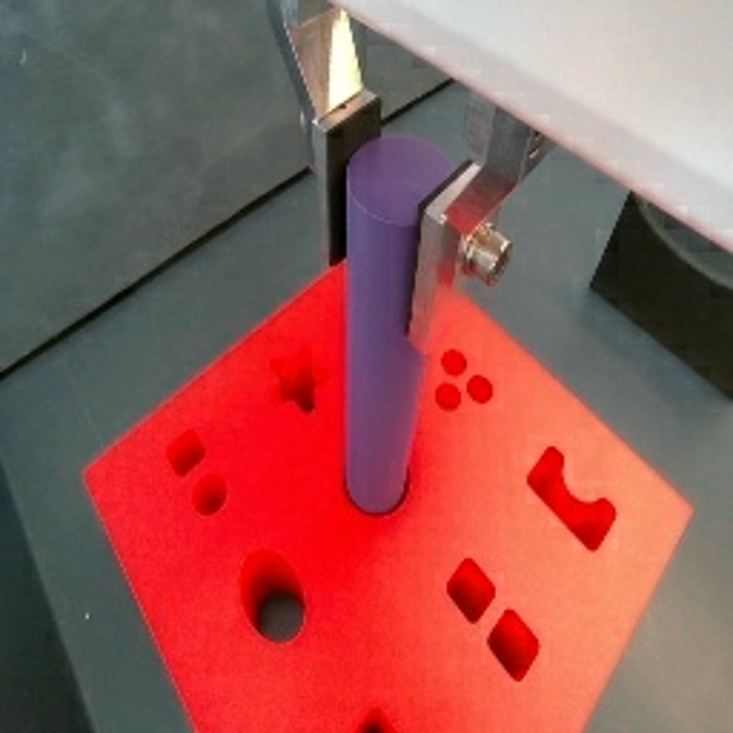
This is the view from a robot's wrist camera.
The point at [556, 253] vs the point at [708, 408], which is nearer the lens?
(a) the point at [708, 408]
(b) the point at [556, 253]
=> a
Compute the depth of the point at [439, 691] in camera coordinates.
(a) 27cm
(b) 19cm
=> b
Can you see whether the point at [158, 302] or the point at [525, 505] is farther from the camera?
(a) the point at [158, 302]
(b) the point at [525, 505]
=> a
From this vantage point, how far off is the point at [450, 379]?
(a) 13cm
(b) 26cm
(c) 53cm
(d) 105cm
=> b
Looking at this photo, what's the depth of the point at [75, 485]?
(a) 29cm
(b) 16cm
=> a
